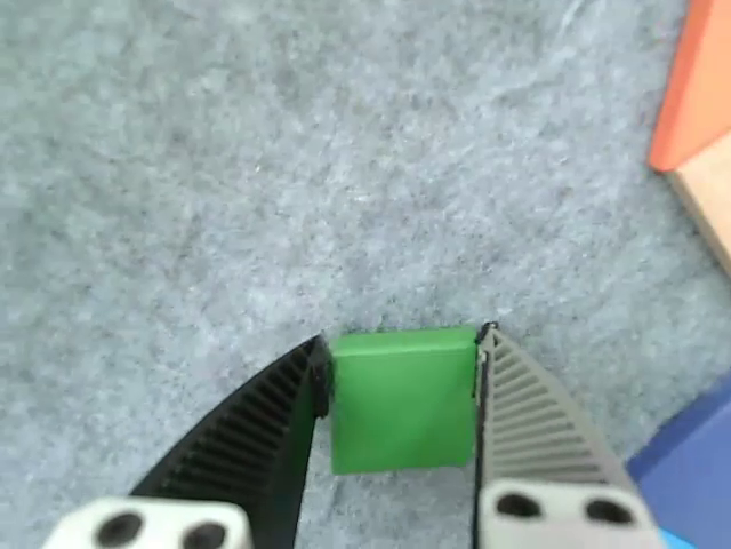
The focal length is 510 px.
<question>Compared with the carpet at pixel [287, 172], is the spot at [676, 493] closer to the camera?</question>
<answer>no</answer>
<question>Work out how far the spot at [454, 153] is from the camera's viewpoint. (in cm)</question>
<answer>Approximately 11.0 centimetres.</answer>
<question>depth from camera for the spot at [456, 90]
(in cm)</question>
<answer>The camera is 10.5 centimetres from the spot at [456, 90].</answer>
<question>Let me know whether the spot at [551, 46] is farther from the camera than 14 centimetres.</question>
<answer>no</answer>
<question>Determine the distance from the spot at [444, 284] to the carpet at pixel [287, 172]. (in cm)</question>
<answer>Around 4.5 centimetres.</answer>
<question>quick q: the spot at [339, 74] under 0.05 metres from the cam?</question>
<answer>no</answer>
